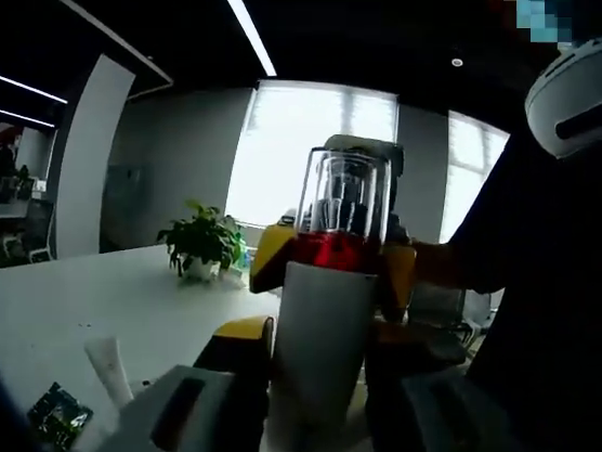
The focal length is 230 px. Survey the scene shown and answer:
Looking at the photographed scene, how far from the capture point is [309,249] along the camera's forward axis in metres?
0.08

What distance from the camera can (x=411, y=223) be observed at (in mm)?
2245

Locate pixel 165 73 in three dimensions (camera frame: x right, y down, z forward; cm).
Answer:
(-191.2, -204.6, 218.9)

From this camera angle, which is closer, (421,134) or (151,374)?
(151,374)

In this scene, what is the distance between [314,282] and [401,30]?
8.194ft

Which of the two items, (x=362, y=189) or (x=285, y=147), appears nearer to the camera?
(x=362, y=189)

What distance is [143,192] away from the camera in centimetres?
264.5

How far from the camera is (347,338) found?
76 mm

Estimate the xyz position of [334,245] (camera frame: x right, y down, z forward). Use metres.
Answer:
(0.011, 0.007, 0.078)

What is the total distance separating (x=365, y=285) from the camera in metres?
0.08

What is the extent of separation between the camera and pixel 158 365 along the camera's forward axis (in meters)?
0.37

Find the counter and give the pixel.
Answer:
(95, 295)

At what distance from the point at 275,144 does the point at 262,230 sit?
0.98m

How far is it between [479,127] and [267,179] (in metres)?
2.85

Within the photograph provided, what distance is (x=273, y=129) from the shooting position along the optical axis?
2.49 metres

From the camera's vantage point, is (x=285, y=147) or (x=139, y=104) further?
(x=139, y=104)

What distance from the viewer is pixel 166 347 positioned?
450 millimetres

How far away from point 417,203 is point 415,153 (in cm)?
56.6
